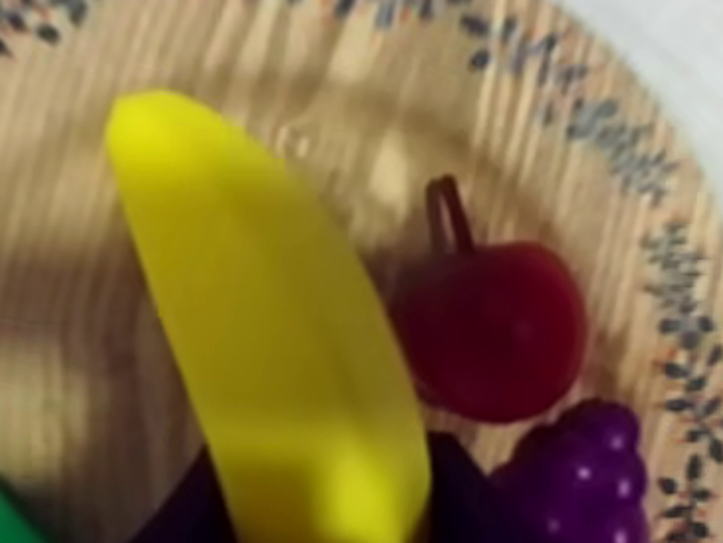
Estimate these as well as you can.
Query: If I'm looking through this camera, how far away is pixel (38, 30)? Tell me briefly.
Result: The camera is 211 millimeters from pixel (38, 30).
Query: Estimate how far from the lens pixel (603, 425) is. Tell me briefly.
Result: Its depth is about 215 millimeters.
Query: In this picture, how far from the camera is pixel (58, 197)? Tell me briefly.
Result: It's roughly 218 millimeters from the lens.
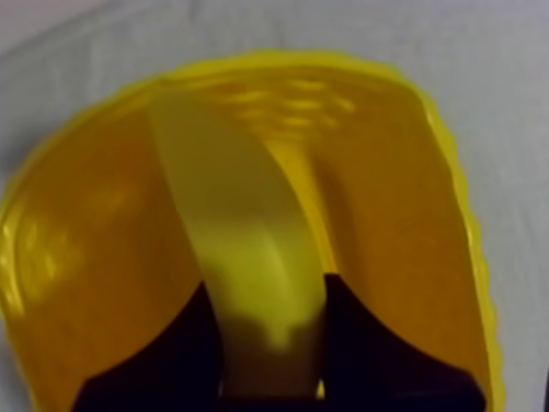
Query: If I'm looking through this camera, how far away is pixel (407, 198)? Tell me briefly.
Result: The camera is 177 millimeters from pixel (407, 198).
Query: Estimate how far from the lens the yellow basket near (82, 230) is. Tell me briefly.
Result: Its depth is about 193 millimeters.
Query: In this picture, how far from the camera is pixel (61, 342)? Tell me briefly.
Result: It's roughly 172 millimeters from the lens.
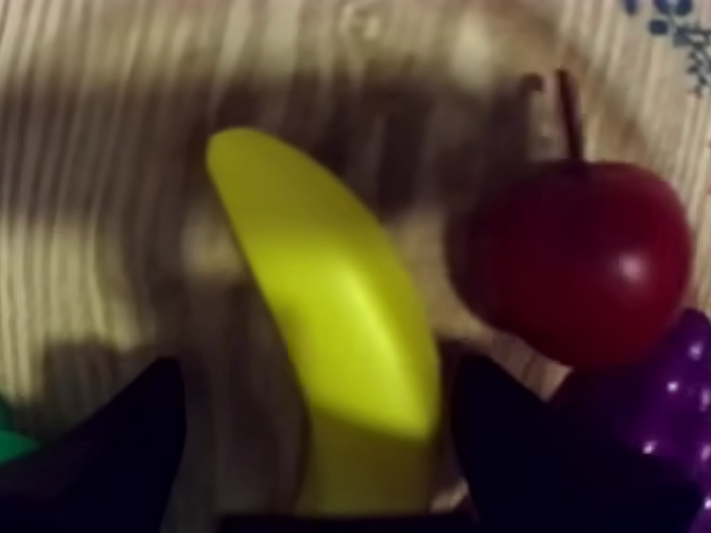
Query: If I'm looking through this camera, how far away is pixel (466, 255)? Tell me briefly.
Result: The camera is 145 millimeters from pixel (466, 255).
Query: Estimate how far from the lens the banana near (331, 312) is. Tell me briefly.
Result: Its depth is about 109 millimeters.
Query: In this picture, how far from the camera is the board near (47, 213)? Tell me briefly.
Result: It's roughly 127 millimeters from the lens.
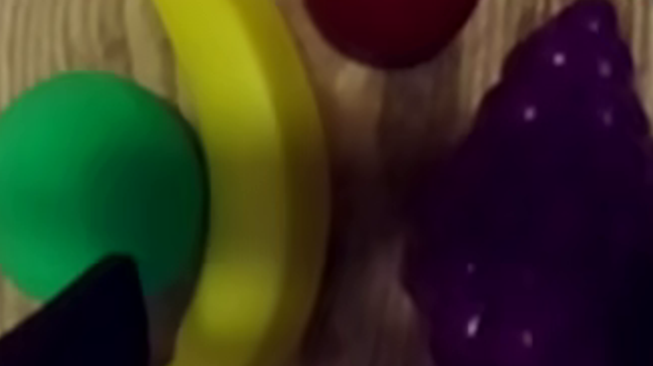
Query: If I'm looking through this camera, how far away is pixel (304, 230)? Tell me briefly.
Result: The camera is 214 millimeters from pixel (304, 230).
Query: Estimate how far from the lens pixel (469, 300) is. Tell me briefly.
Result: Its depth is about 201 millimeters.
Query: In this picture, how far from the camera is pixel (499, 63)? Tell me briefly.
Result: It's roughly 233 millimeters from the lens.
